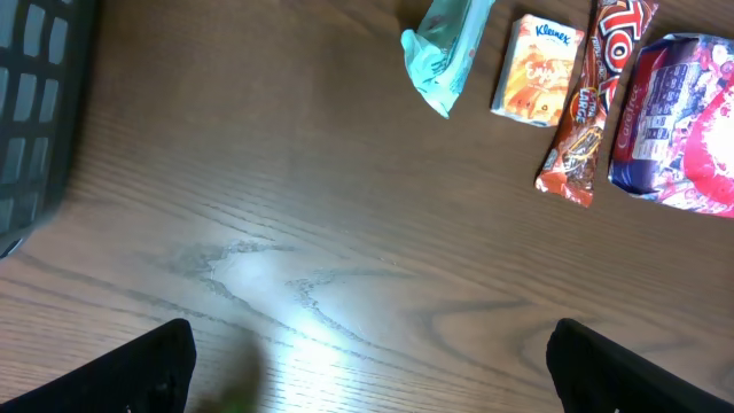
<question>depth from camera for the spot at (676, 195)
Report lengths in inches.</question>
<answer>11 in.</answer>
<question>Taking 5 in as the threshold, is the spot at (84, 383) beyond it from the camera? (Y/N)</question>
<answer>N.</answer>
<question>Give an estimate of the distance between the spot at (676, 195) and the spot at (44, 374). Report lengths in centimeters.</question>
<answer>53 cm.</answer>
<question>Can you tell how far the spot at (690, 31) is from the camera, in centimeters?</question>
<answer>33 cm.</answer>
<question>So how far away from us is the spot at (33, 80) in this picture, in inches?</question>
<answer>8 in.</answer>
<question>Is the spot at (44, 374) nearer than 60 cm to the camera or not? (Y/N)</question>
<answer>Y.</answer>
